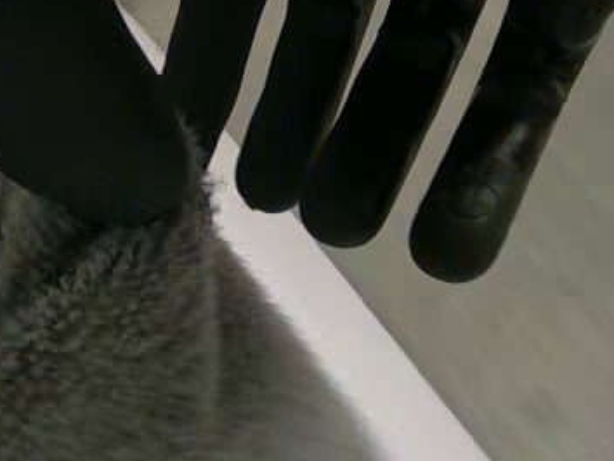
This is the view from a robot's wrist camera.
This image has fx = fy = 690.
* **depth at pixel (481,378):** 69.9cm
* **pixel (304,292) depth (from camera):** 64.0cm
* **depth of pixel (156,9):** 93.9cm
